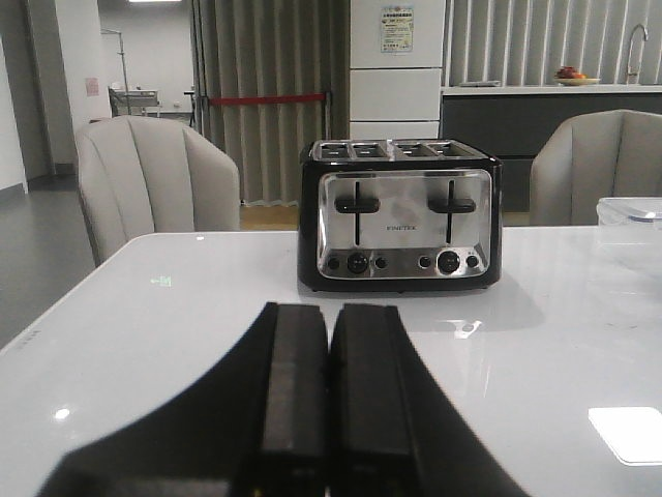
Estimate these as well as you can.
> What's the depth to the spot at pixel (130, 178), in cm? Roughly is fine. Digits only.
153
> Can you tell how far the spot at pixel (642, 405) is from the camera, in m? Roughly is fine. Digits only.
0.43
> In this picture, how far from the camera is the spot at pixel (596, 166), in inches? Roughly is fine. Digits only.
66
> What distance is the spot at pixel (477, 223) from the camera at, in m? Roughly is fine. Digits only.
0.63
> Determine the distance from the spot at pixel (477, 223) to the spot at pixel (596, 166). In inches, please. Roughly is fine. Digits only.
50
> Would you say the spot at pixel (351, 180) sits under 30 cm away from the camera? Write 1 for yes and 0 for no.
0
